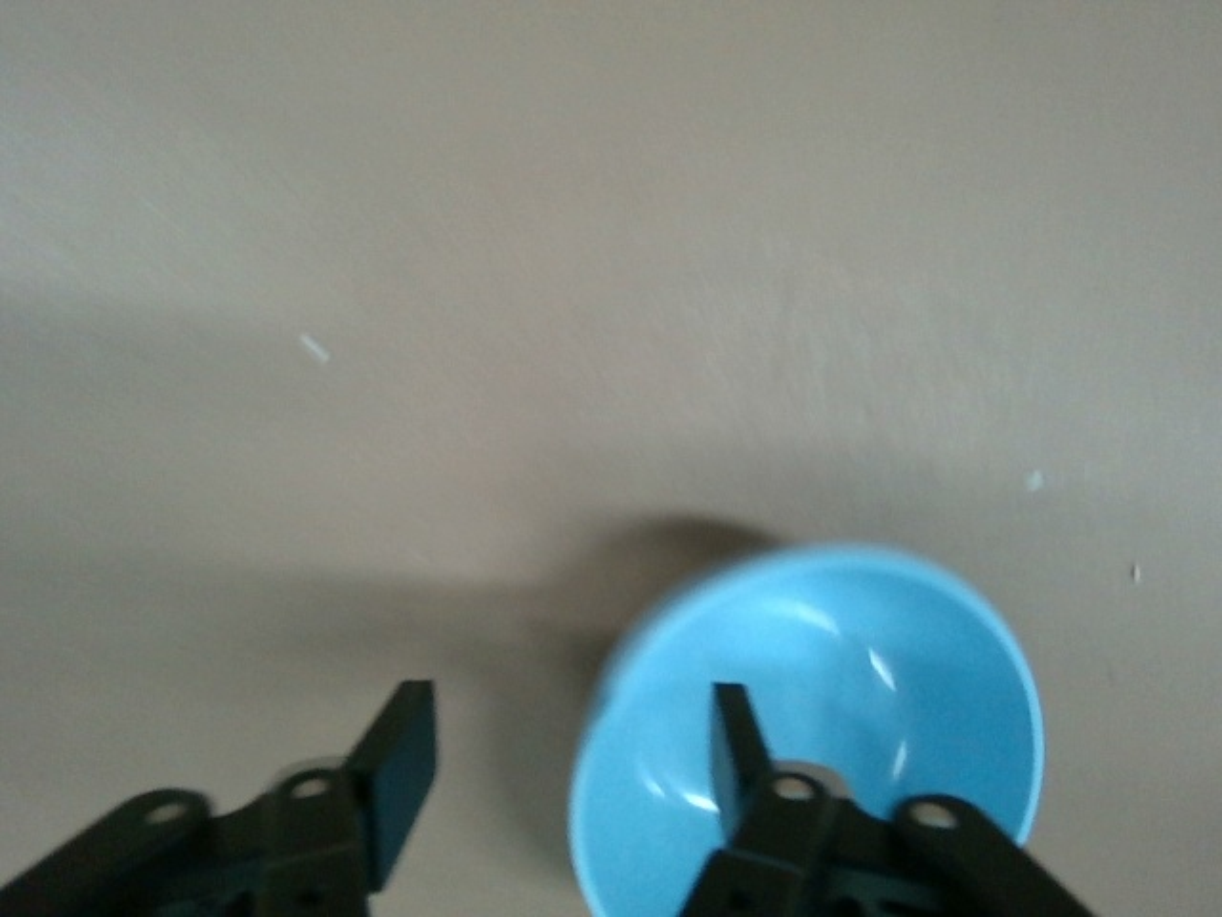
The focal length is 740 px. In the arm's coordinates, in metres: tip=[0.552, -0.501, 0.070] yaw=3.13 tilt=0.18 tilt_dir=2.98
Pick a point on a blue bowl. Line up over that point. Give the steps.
Blue bowl: at (858, 669)
Where the gripper would land: (544, 642)
Gap right in the picture ≈ 0.094 m
Gap up in the picture ≈ -0.010 m
Picture right, in the arm's axes = (cos(yaw), sin(yaw)) = (cos(3.13), sin(3.13)) = (-1.000, 0.012)
Picture up, in the arm's axes = (-sin(yaw), cos(yaw)) = (-0.012, -1.000)
Move = gap right × picture right + gap up × picture up = 0.094 × (-1.000, 0.012) + (-0.010) × (-0.012, -1.000) = (-0.094, 0.011) m
Target = tip + move = (0.552, -0.501) + (-0.094, 0.011) = (0.458, -0.490) m
Length of the move = √((-0.094)² + 0.011²) = 0.095 m
Lined up before the move (within 0.02 m)? 0.095 ≥ 0.02, so no
